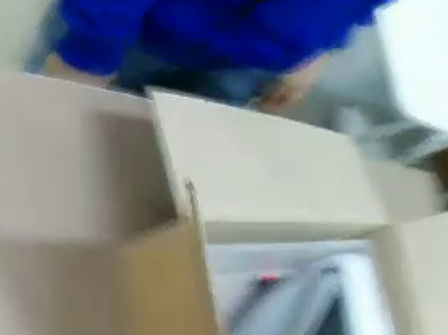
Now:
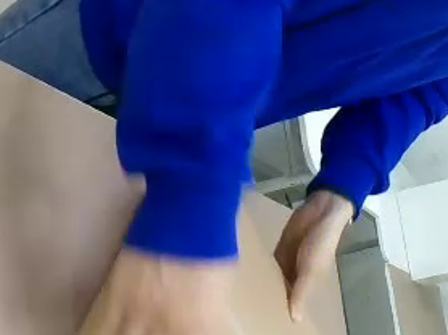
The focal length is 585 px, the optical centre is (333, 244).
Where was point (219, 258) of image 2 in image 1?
moved
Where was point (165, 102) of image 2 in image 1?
moved
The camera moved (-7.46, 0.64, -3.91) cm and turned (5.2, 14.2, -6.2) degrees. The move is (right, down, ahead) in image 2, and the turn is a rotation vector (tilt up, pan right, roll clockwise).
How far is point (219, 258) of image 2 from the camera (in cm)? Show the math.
Same point in image 1: it moved, so can't triangulate
Estimated depth ≈ 39.8 cm
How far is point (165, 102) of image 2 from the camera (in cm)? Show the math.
Same point in image 1: it moved, so can't triangulate
Estimated depth ≈ 37.4 cm
